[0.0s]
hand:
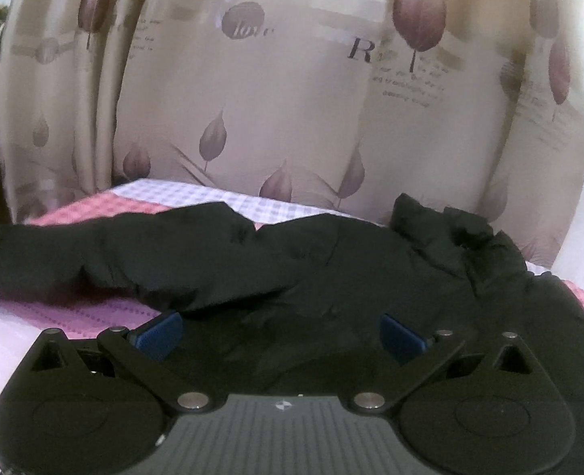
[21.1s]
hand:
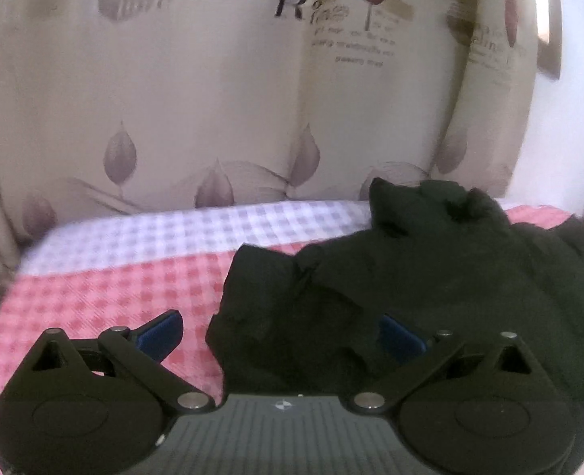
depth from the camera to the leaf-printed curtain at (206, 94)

approximately 33.8 centimeters

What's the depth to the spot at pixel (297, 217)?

approximately 40.3 centimeters

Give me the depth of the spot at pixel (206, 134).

approximately 36.8 centimeters

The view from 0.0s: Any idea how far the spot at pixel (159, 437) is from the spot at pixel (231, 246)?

approximately 20.1 centimeters

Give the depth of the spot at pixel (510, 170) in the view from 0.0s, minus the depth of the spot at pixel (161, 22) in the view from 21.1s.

13.3 centimeters

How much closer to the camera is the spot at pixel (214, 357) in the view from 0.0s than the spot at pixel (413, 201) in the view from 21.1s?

17.1 centimeters

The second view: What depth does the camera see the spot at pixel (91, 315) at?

approximately 23.0 centimeters

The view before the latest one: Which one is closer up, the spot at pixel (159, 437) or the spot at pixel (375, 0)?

the spot at pixel (159, 437)

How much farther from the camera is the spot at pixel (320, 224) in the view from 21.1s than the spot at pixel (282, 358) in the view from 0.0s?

22.7 centimeters

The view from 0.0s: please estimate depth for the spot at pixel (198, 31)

approximately 41.3 centimeters

